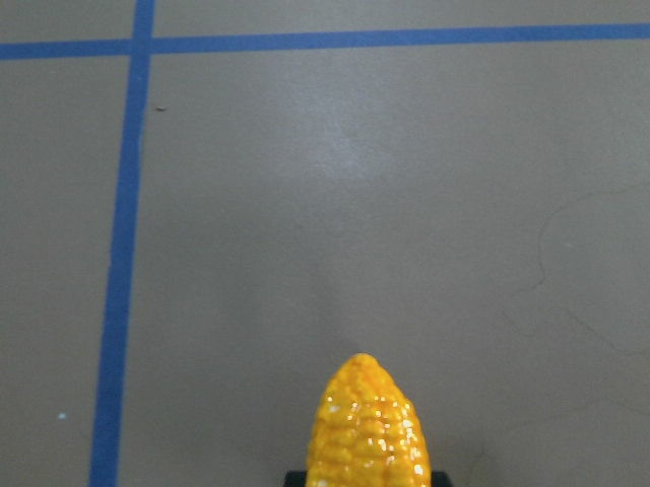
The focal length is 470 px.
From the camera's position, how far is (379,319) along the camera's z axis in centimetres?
18.9

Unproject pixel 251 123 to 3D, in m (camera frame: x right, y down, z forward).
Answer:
(-0.034, -0.055, 0.218)

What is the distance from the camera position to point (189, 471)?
168 mm

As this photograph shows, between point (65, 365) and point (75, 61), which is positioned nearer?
point (65, 365)

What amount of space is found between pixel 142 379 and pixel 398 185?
132mm

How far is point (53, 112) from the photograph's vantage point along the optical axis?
0.712ft

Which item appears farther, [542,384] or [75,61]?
[75,61]

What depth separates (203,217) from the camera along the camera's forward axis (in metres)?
0.201

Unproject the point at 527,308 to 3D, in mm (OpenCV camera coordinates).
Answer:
(83, 28, 192)

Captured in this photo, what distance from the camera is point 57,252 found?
194 millimetres

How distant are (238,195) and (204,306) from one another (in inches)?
2.00

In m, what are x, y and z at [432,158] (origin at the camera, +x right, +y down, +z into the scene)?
(0.049, -0.038, 0.215)

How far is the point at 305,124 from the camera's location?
0.719 feet

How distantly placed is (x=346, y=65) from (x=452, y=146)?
66 millimetres

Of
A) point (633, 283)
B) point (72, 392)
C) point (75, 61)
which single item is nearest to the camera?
point (72, 392)

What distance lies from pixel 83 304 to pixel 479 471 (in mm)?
165

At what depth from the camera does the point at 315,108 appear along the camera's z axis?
22.2 centimetres

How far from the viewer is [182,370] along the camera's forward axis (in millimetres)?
179

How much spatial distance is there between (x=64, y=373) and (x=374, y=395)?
0.119 meters

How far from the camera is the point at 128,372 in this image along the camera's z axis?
0.179 meters

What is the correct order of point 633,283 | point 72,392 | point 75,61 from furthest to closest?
1. point 75,61
2. point 633,283
3. point 72,392

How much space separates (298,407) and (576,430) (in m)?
0.105
